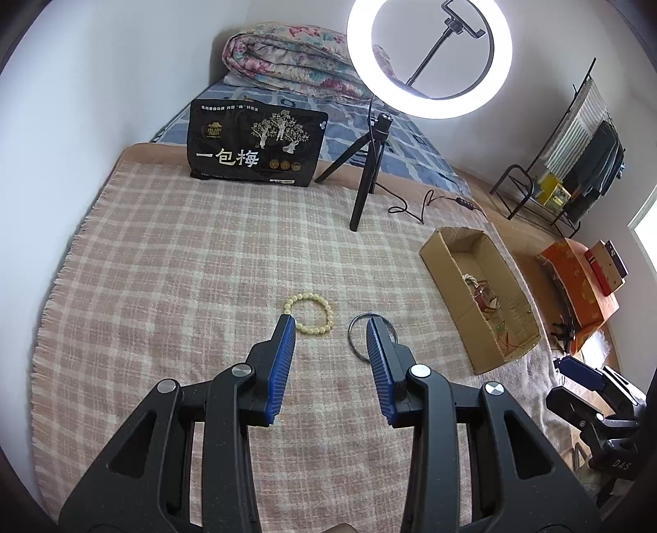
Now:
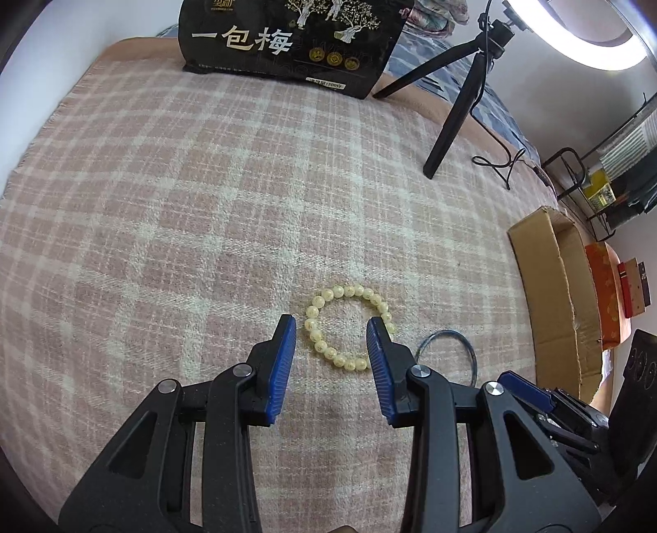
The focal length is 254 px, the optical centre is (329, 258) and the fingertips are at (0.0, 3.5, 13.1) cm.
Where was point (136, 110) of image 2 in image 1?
[169, 205]
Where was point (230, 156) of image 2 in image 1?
[235, 235]
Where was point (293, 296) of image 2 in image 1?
[277, 300]
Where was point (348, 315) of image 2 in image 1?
[306, 309]
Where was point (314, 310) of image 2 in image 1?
[288, 305]
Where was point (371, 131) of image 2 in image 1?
[312, 209]
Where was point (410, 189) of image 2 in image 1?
[338, 240]
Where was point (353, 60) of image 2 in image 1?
[296, 164]
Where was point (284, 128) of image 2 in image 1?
[261, 216]
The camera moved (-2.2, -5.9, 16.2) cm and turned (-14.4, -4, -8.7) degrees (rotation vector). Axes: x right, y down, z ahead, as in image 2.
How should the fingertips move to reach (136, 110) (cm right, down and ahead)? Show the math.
Match in image 1: (169, 205)
Lens distortion: too large to triangulate
Estimated depth ≈ 16.2 cm
Right of the camera ≈ -19.0 cm
Down from the camera ≈ -14.7 cm
Offset = (right, down, depth) − fingertips = (-19.0, -14.7, 16.2) − (0.0, 3.5, 13.1) = (-19.0, -18.2, 3.1) cm
Between the fingers? no
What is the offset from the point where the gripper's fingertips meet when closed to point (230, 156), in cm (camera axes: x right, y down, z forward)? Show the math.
Match in image 1: (235, 235)
Lens distortion: too large to triangulate
Estimated depth ≈ 17.6 cm
Right of the camera ≈ -7.7 cm
Down from the camera ≈ -8.0 cm
Offset = (right, down, depth) − fingertips = (-7.7, -8.0, 17.6) − (0.0, 3.5, 13.1) = (-7.7, -11.5, 4.5) cm
Between the fingers? no
